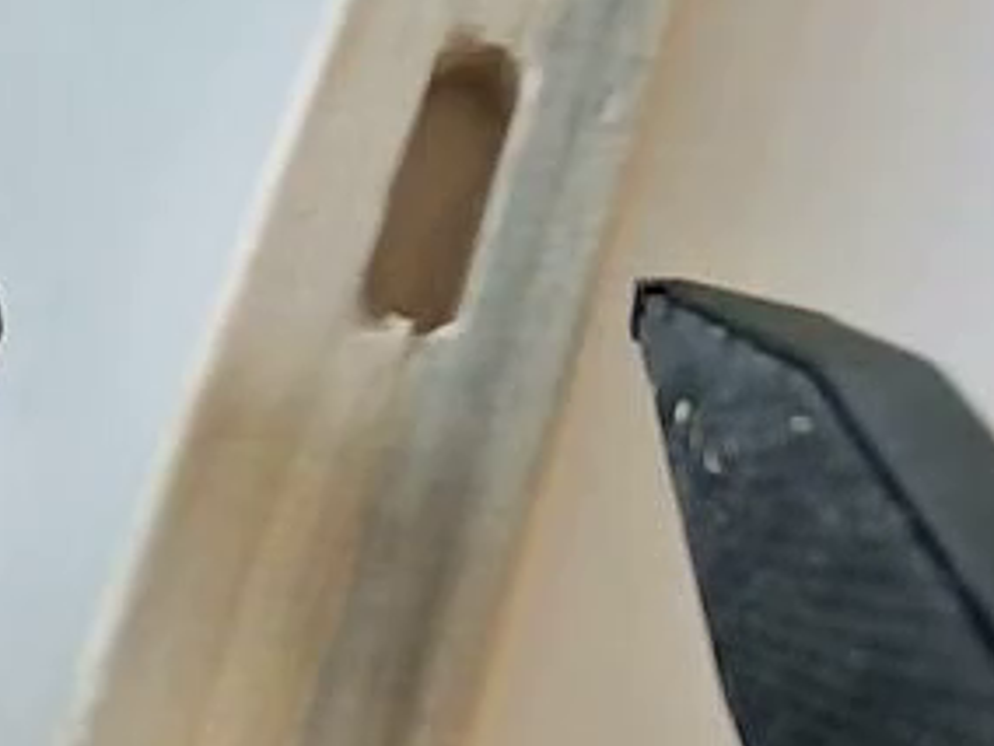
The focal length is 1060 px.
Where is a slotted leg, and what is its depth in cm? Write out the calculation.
Position in the image: (442, 404)
Opposite edges: (277, 171), (597, 286)
Size in the image = sqrt((597 - 277)^2 + (286 - 171)^2) = 340 px
True size ≈ 3.4 cm
Distance = focal length * true size / size in the image = 1060 * 3.4 / 340 = 10.6 cm
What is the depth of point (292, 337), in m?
0.10
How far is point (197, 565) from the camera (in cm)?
9.8
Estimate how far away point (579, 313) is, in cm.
10.6
